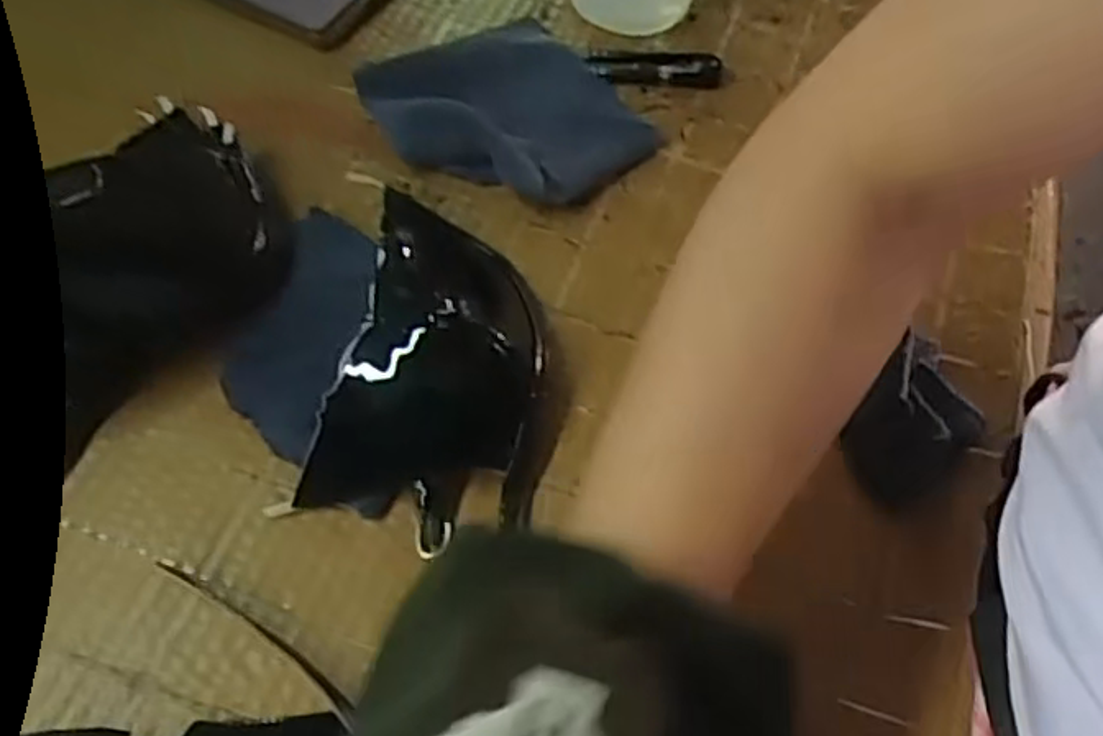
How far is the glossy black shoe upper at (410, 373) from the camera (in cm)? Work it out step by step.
Opposite edges: (406, 192), (310, 512)
True size ≈ 13.3 cm
Apparent size = √((406 − 310)² + (512 − 192)²) = 334 px
Focal length ≈ 950 px
Distance = focal length × true size / apparent size = 950 × 13.3 / 334 = 37.8 cm
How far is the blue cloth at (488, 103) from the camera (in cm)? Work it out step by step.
Opposite edges: (371, 120), (647, 120)
True size ≈ 13.3 cm
Apparent size = 647 − 371 = 276 px
Distance = focal length × true size / apparent size = 950 × 13.3 / 276 = 45.8 cm
